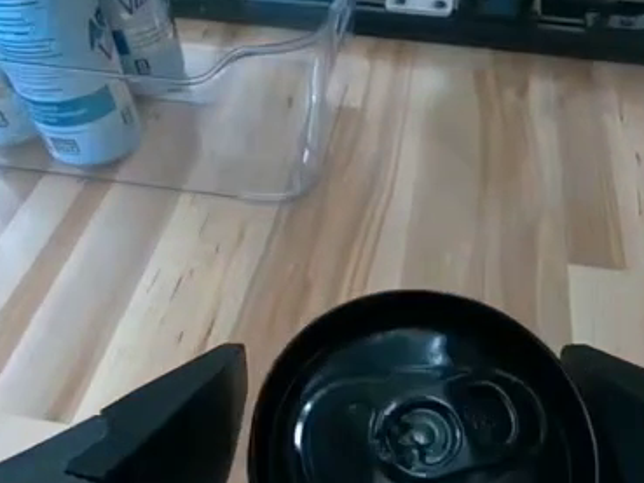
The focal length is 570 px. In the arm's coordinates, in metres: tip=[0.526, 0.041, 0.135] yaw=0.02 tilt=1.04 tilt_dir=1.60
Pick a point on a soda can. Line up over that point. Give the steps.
Soda can: pixel (424, 435)
Where the gripper would land: (412, 371)
Gap right in the picture ≈ 0.000 m
Gap up in the picture ≈ -0.018 m
Picture right, in the arm's axes = (cos(yaw), sin(yaw)) = (cos(0.02), sin(0.02)) = (1.000, 0.020)
Picture up, in the arm's axes = (-sin(yaw), cos(yaw)) = (-0.020, 1.000)
Move = gap right × picture right + gap up × picture up = 0.000 × (1.000, 0.020) + (-0.018) × (-0.020, 1.000) = (0.000, -0.018) m
Target = tip + move = (0.526, 0.041) + (0.000, -0.018) = (0.526, 0.023) m
Length of the move = √(0.000² + (-0.018)²) = 0.018 m
Already lined up (within 0.02 m)? 0.018 < 0.02, so yes
